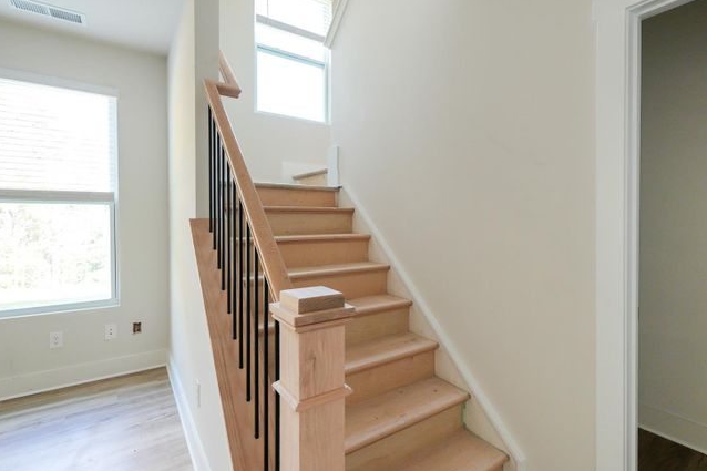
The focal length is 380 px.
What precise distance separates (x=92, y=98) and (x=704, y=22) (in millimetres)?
4000

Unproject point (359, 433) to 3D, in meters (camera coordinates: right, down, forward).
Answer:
(0.03, 0.79, 1.47)

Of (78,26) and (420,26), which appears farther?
(78,26)

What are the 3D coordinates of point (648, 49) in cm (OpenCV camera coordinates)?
(162, -101, 204)

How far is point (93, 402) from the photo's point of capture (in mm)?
2732

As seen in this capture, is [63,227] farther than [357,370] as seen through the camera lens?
Yes

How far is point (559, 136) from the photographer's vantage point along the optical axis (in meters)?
1.45

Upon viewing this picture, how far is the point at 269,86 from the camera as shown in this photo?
385cm

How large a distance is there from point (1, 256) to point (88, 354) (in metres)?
0.90

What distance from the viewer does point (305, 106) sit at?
404 cm

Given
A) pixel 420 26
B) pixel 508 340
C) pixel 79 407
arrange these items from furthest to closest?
1. pixel 79 407
2. pixel 420 26
3. pixel 508 340

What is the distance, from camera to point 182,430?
7.71 ft

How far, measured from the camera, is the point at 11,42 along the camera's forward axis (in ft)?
9.62

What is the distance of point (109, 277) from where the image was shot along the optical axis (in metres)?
3.22

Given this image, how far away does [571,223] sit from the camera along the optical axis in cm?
140

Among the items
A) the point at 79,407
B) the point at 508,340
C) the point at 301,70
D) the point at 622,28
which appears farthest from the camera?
the point at 301,70

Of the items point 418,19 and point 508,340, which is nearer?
point 508,340

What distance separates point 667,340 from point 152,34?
399cm

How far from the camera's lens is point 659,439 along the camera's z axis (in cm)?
197

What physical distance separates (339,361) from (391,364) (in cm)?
100

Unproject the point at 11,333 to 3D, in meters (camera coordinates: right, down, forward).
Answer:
(-2.40, 0.70, 2.85)

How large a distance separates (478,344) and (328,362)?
3.71ft

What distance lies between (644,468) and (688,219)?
131 cm
